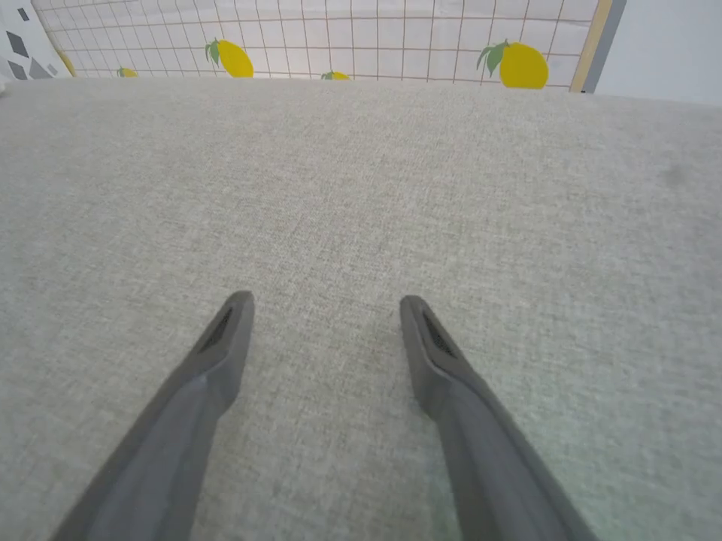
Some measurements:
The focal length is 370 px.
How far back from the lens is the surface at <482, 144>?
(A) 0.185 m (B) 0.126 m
A
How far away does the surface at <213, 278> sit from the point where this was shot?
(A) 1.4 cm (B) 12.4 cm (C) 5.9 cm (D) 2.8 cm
B
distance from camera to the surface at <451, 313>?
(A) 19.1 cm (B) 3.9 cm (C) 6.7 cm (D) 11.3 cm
D
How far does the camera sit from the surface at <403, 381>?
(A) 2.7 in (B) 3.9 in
B
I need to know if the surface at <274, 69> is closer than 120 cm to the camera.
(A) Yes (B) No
A
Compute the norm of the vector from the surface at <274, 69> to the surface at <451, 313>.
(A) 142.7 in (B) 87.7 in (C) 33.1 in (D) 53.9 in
C
